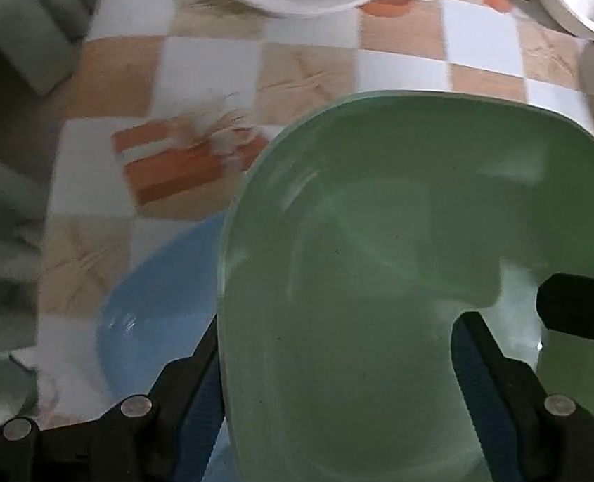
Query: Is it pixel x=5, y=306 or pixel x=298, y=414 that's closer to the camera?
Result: Pixel x=298, y=414.
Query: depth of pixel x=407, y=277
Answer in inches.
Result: 5.8 in.
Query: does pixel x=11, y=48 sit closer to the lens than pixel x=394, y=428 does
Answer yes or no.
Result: No.
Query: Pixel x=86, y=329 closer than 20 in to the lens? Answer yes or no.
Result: Yes.
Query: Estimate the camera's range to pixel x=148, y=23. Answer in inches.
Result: 11.3 in.
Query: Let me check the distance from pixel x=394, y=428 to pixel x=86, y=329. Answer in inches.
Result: 8.2 in.
